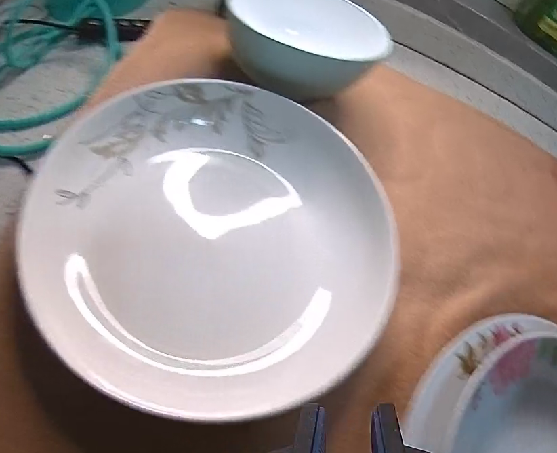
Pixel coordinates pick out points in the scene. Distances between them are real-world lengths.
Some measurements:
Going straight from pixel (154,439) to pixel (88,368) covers 4.1 centimetres.
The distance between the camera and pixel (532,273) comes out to 25.1 centimetres.
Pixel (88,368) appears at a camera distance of 13.2 centimetres.
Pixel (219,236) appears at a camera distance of 19.9 centimetres.
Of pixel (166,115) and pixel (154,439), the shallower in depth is pixel (154,439).
